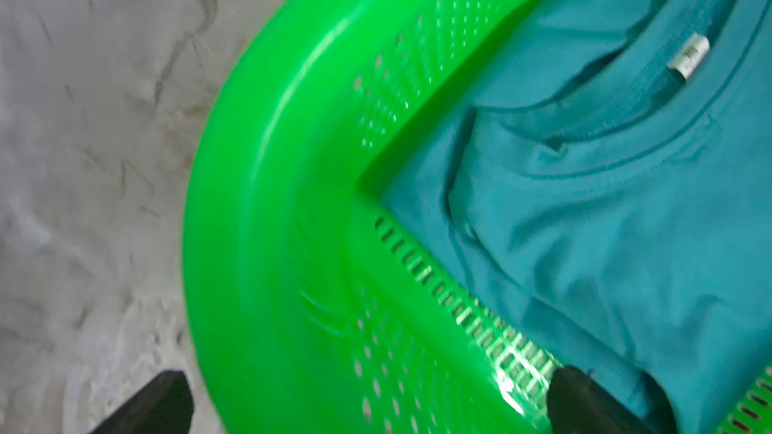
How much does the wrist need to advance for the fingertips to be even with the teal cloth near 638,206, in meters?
The gripper's remaining advance to be level with the teal cloth near 638,206 is 0.070 m.
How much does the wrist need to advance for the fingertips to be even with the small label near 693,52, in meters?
The gripper's remaining advance to be level with the small label near 693,52 is 0.100 m.
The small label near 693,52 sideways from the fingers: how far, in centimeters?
To line the gripper up with the small label near 693,52, it needs to move 13.7 cm to the right.
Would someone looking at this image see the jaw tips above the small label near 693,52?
No.
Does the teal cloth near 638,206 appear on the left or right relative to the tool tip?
In this image, the teal cloth near 638,206 sits on the gripper's right.
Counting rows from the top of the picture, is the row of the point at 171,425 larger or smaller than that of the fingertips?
The row number is larger for the point at 171,425.
